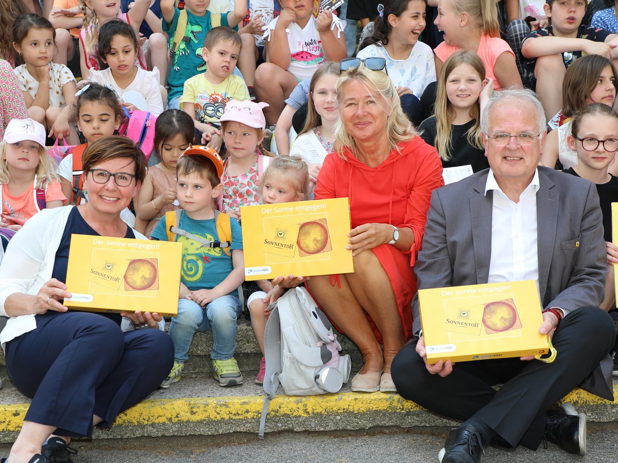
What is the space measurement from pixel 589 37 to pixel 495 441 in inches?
154

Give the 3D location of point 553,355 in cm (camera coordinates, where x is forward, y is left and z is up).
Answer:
(344, -106, -54)

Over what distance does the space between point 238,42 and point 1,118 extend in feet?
5.82

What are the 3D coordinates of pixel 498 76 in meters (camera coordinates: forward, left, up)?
(5.87, -1.38, 1.12)

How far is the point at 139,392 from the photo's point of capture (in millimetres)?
3697

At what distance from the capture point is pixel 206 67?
6404mm

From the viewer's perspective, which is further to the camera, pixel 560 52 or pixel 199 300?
pixel 560 52

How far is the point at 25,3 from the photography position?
7.01 m

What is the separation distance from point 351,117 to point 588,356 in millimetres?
1663

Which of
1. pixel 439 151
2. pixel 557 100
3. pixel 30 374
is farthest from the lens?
pixel 557 100

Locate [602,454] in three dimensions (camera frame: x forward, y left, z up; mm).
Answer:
(3591, -1335, -1014)

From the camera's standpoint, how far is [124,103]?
5624 millimetres

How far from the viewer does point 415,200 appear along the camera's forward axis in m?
4.18

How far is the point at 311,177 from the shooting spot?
4880 millimetres

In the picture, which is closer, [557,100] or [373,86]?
[373,86]

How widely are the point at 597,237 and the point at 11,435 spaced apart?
293 centimetres

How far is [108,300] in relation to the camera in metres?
3.67

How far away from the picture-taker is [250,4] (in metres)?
6.97

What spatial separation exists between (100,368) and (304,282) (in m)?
1.16

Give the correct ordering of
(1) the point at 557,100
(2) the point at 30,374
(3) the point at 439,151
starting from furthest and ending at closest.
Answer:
1. (1) the point at 557,100
2. (3) the point at 439,151
3. (2) the point at 30,374

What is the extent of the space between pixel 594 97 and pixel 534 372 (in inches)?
96.1

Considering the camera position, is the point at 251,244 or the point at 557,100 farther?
the point at 557,100

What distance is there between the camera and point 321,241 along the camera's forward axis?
3.92 metres
